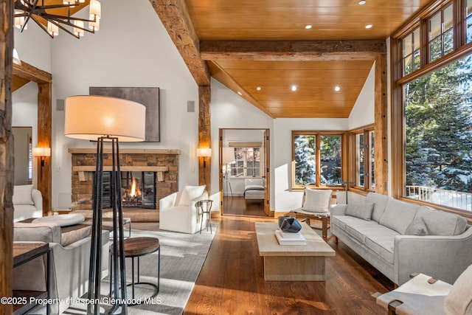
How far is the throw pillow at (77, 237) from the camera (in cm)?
269.9
